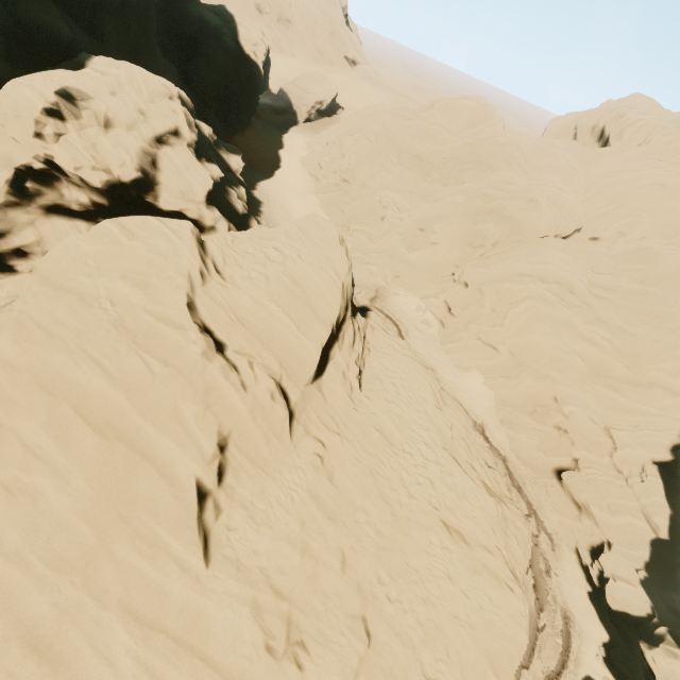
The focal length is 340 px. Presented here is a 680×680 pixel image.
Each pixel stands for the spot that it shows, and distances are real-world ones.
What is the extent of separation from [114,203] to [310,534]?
24857 millimetres

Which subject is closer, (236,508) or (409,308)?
(236,508)

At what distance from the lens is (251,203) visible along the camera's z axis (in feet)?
128

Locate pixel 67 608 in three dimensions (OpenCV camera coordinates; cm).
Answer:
(-669, 659, 835)

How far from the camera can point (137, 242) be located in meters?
12.0

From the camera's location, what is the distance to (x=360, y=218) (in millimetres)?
39375

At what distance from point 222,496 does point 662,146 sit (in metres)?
47.7

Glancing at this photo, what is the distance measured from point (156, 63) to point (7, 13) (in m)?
15.0

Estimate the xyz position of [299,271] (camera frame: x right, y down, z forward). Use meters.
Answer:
(-1.76, -2.94, 14.60)

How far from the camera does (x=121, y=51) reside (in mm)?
31812

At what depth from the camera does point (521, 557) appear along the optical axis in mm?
15617

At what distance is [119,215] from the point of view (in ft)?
84.3

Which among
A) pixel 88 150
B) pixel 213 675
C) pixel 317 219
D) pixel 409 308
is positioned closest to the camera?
pixel 213 675

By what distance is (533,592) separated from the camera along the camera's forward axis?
19.9 meters

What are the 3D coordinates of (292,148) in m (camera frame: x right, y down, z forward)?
(-6.99, -28.34, 50.25)

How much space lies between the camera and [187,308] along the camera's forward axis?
1104cm

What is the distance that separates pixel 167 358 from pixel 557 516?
2571 cm

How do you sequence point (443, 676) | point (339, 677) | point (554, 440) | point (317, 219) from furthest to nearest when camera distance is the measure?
point (554, 440)
point (317, 219)
point (443, 676)
point (339, 677)

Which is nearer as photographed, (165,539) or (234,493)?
(165,539)

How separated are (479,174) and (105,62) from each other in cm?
3264

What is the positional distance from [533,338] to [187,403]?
25.2m

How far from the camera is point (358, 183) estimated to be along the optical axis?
3959 cm

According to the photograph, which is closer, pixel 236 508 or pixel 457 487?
pixel 236 508
